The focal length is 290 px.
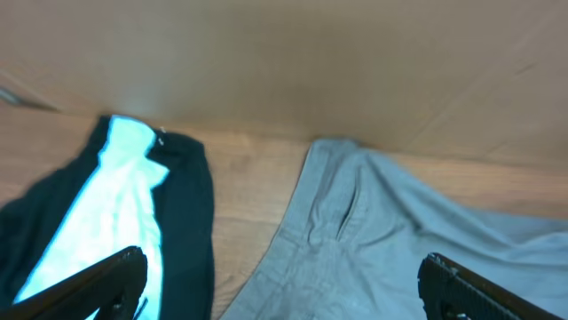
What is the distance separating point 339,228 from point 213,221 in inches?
8.35

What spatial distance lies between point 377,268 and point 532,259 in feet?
0.85

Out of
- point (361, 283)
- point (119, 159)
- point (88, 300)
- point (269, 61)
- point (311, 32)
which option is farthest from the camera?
point (119, 159)

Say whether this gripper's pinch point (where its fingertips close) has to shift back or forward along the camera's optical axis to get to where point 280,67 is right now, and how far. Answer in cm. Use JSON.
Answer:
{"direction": "forward", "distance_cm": 26.8}

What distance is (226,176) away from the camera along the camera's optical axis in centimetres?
52.0

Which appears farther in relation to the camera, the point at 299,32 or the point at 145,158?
the point at 145,158

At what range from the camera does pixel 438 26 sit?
11.02 inches

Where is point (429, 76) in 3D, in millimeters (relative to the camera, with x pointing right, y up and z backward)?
(175, 103, -347)

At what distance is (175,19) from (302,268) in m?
0.38

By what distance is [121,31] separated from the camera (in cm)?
33.6

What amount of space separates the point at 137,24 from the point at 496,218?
0.62 m

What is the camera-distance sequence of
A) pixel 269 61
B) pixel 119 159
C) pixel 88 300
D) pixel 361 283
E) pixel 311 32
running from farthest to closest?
pixel 119 159, pixel 361 283, pixel 269 61, pixel 311 32, pixel 88 300

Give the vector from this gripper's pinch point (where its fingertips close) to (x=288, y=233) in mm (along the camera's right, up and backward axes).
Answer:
(7, -86, -384)

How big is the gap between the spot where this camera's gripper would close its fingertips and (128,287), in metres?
0.05

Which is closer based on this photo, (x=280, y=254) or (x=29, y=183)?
(x=280, y=254)

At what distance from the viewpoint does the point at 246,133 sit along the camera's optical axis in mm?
555

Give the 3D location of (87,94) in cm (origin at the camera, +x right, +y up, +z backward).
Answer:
(-33.6, 11.3, -48.5)

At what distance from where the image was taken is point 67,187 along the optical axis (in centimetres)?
47.0

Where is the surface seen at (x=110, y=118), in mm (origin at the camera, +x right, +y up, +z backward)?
(-325, 79, -533)

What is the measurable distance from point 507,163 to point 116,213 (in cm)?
69.5

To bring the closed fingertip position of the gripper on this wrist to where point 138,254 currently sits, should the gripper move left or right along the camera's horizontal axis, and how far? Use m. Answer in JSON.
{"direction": "left", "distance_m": 0.046}

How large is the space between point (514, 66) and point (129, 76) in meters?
0.49

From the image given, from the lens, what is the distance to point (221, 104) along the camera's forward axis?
46.6cm

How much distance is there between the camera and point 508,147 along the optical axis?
0.49 meters

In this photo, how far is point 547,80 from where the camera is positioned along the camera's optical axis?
0.33 meters

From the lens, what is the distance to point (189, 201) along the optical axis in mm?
483

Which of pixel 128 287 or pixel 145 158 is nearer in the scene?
pixel 128 287
